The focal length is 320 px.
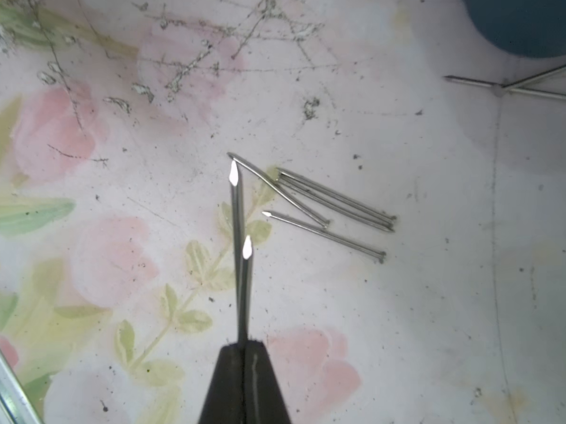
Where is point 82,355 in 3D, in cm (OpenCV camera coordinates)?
(-13.8, 9.1, 21.0)

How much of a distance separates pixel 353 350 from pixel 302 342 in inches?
1.18

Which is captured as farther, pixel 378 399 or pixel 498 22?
pixel 378 399

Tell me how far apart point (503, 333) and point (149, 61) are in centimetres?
26.2

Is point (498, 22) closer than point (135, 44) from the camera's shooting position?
Yes

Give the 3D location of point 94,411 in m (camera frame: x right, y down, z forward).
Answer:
(-0.129, 0.126, 0.212)

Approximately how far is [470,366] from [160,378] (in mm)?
187

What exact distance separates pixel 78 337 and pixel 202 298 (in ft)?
0.302

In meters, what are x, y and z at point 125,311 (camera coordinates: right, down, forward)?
(-0.107, 0.062, 0.207)

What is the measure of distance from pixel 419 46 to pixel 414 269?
122 mm

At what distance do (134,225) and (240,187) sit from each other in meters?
0.076

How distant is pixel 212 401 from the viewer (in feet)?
0.241

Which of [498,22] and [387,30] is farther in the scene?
[387,30]

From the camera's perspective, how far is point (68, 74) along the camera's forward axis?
19.5 centimetres

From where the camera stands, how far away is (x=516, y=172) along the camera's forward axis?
0.199 m

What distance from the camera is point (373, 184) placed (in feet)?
0.656

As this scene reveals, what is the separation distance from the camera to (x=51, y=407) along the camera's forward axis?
0.212 metres

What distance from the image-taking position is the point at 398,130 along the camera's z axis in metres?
0.197

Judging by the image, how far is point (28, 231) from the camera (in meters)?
0.203

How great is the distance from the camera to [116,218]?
7.97 inches

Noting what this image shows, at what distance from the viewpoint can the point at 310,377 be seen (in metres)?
0.209
